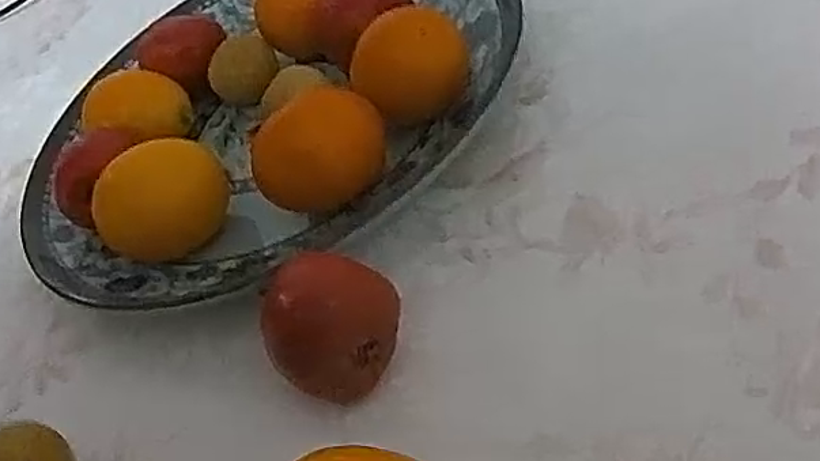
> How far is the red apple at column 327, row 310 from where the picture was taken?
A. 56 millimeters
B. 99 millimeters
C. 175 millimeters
C
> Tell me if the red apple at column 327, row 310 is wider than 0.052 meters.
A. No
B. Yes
A
